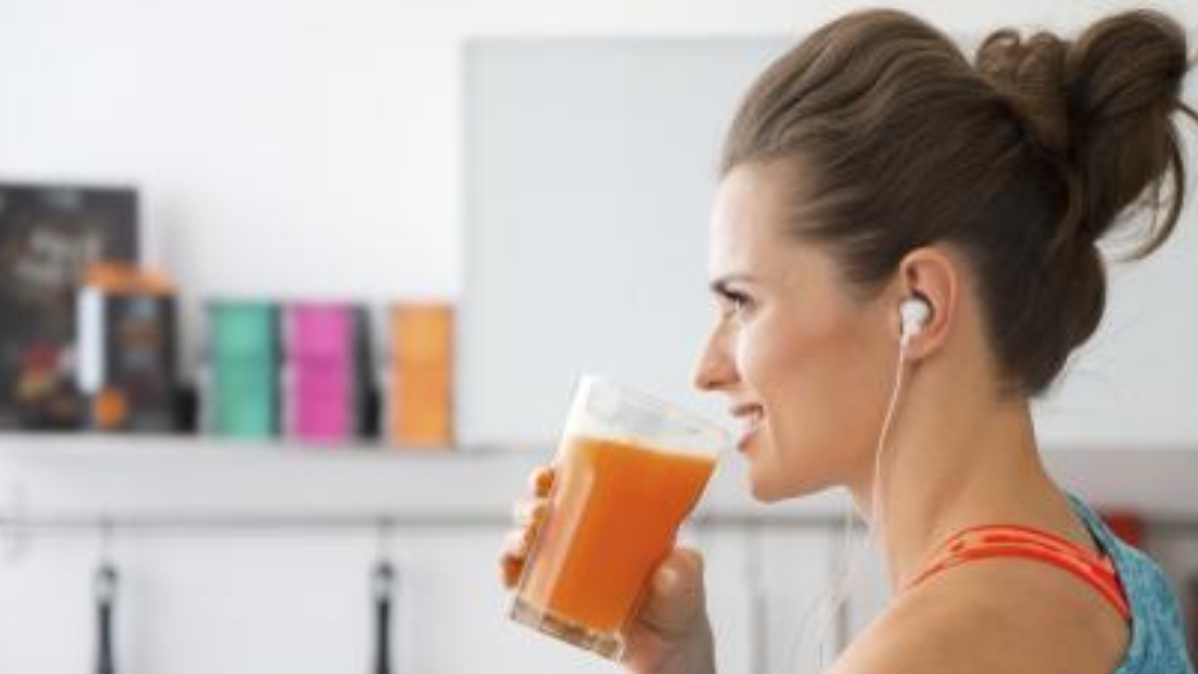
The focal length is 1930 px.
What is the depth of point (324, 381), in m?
2.689
